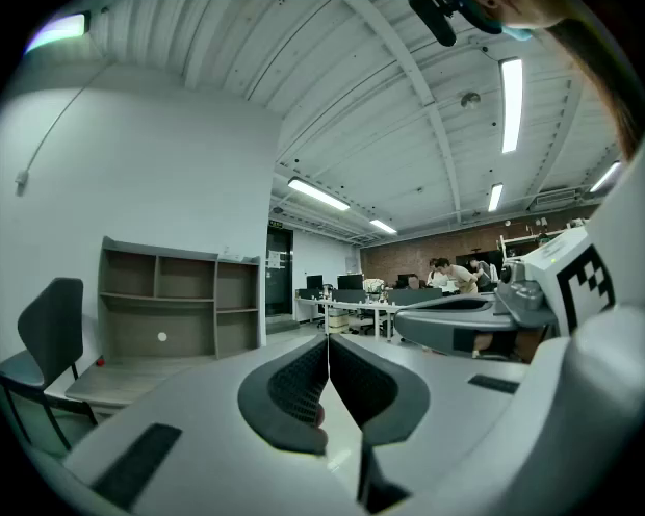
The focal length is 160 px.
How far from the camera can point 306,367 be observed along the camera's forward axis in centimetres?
7.6

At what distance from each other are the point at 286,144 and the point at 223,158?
3.761 feet

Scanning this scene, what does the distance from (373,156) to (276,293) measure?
367.0 centimetres

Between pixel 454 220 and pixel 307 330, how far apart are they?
5157mm

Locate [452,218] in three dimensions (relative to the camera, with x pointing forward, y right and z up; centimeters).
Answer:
(376.6, 379.0, 114.7)

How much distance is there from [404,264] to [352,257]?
1.853 metres

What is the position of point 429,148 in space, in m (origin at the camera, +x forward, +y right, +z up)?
(1.656, 1.467, 1.520)

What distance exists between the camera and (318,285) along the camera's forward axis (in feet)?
11.966

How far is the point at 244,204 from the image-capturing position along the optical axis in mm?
1024

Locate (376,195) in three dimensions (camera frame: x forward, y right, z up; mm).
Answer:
(3005, 1097, 1295)

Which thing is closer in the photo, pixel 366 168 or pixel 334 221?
pixel 366 168

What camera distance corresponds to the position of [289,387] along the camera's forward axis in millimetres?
62

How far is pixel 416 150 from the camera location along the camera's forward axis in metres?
1.739

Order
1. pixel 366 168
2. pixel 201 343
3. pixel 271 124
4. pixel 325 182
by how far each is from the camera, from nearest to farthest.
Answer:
pixel 201 343, pixel 271 124, pixel 366 168, pixel 325 182

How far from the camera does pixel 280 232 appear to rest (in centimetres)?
423.5

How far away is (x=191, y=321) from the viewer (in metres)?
0.718

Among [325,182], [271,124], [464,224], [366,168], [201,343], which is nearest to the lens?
[201,343]

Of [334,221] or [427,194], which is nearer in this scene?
[427,194]

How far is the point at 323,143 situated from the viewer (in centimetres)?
175.5

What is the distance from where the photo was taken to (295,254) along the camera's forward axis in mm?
4322

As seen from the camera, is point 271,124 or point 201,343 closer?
point 201,343

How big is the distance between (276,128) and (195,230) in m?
1.262

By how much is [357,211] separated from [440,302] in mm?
3529
